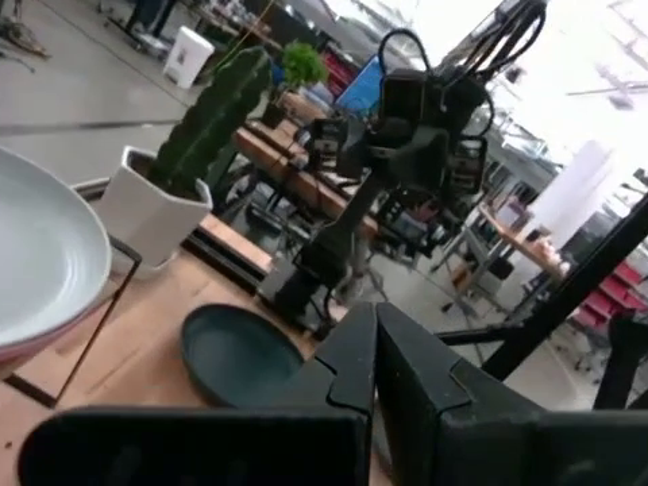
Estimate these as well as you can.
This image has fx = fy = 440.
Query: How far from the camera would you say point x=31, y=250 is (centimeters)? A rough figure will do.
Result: Its depth is about 32 cm.
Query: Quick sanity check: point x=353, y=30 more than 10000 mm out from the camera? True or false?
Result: False.
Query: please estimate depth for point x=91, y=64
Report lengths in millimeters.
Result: Point x=91, y=64 sits about 4336 mm away.
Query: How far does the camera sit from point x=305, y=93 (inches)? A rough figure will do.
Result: I'd estimate 101 in.
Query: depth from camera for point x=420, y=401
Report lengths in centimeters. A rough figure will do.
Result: Estimated at 7 cm.
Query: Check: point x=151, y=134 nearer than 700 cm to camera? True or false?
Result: True.
